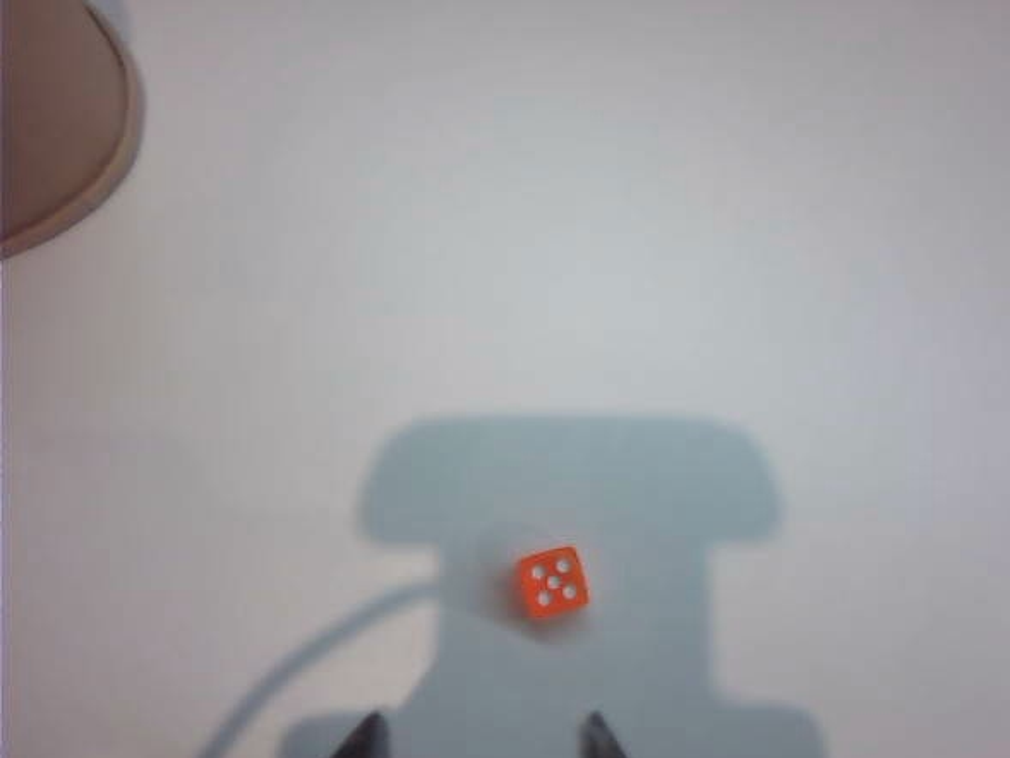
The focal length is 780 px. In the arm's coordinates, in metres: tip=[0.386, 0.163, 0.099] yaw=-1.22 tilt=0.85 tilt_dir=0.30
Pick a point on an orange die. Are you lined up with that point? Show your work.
Orange die: at (553, 585)
Spot straight below the gripper: (497, 688)
Error right in the picture: about 0.010 m
Error up in the picture: about 0.019 m
Picture right, in the arm's axes = (cos(yaw), sin(yaw)) = (cos(-1.22), sin(-1.22)) = (0.344, -0.939)
Picture up, in the arm's axes = (-sin(yaw), cos(yaw)) = (0.939, 0.344)
Move = error right * picture right + error up * picture up = 0.010 * (0.344, -0.939) + 0.019 * (0.939, 0.344) = (0.021, -0.003) m
Target = tip + move = (0.386, 0.163) + (0.021, -0.003) = (0.407, 0.160) m
Length of the move = sqrt(0.021^2 + (-0.003)^2) = 0.021 m
Lined up (within 0.02 m)? 0.021 >= 0.02, so no
